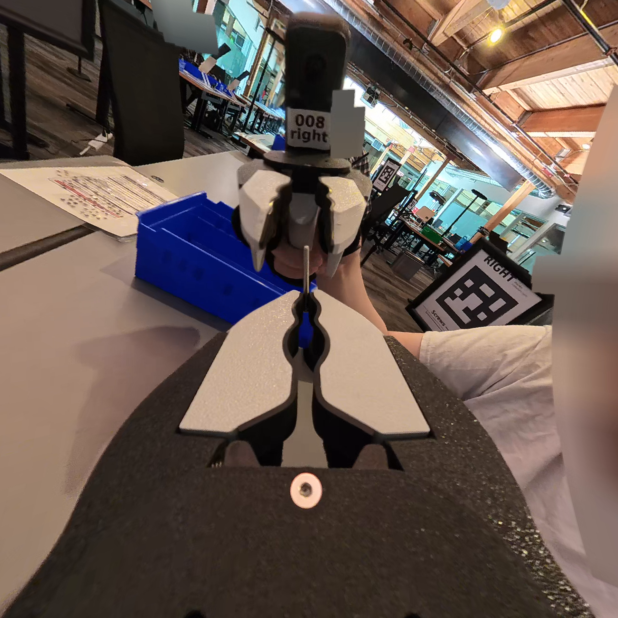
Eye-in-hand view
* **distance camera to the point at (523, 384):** 34 cm
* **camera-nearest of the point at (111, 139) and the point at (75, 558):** The point at (75, 558)
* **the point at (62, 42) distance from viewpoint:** 58 cm
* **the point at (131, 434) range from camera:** 6 cm
